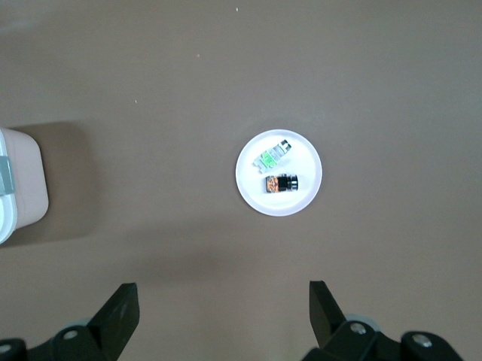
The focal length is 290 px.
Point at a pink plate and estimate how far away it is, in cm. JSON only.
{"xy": [257, 198], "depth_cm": 64.1}
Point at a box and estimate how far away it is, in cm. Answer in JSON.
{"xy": [23, 181], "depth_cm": 54.5}
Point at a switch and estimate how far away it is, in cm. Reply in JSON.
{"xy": [282, 184], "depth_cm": 61.3}
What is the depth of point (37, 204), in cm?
58.5
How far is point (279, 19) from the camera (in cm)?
62.5
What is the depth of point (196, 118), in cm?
63.4
